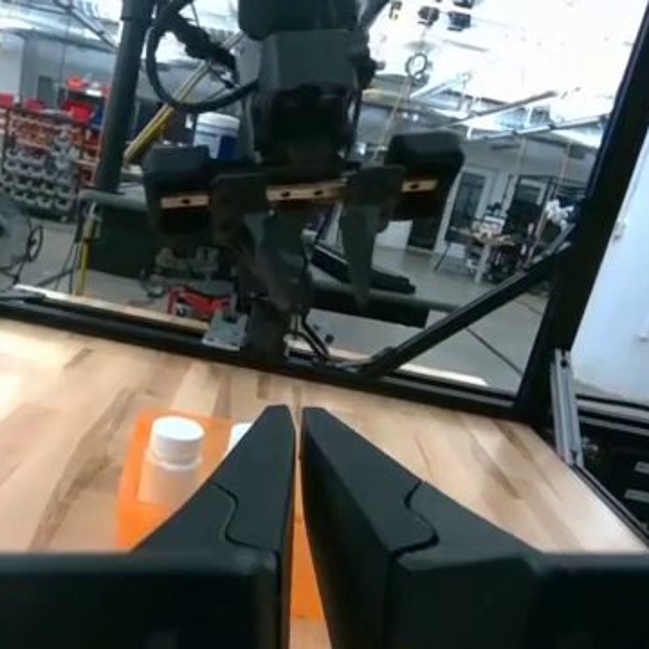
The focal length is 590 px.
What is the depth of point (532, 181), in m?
4.646
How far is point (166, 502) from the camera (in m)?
0.369
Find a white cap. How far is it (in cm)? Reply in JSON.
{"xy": [164, 451], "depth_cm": 39.6}
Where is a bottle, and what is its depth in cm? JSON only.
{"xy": [157, 485], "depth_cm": 37.5}
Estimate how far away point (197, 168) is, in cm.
34.7
